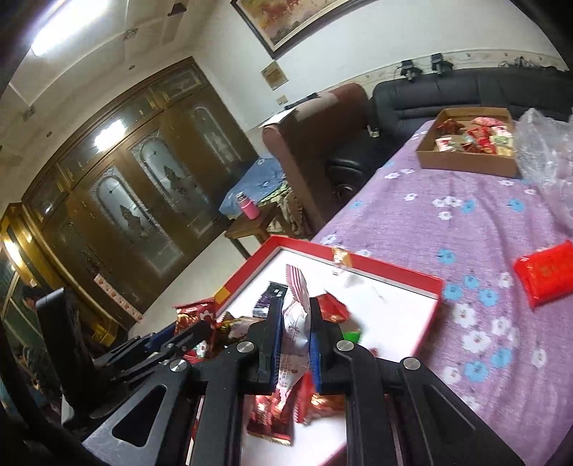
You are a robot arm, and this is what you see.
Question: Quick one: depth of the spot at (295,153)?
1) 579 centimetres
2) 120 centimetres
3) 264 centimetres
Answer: 2)

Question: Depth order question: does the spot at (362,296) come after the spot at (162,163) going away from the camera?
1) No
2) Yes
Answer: 1)

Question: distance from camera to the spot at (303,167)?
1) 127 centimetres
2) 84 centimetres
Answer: 1)

